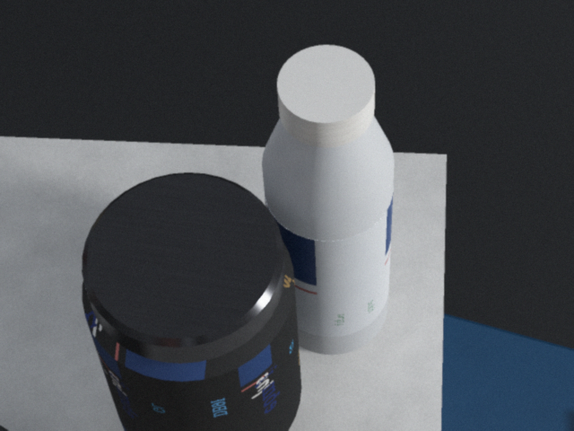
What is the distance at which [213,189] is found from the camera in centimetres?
46.3

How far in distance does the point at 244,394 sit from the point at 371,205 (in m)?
0.075

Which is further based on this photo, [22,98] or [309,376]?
[22,98]

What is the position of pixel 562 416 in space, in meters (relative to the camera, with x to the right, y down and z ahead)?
(0.102, 0.074, 0.530)

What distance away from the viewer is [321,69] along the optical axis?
0.441m

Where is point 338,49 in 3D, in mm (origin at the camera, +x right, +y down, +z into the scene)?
(16, -52, 445)

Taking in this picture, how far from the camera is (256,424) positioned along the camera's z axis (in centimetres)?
49.3

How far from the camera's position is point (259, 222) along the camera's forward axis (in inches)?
17.94

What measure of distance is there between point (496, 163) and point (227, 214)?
0.565m

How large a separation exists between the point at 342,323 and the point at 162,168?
11.7 cm

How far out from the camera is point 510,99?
932mm

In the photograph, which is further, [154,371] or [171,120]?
[171,120]

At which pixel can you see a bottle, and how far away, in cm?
(332, 197), 45.7 cm

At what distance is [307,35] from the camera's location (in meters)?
0.947

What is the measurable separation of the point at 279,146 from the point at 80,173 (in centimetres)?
16.1

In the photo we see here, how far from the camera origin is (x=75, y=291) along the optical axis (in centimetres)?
56.5

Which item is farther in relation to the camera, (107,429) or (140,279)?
(107,429)

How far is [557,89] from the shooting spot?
90.8cm
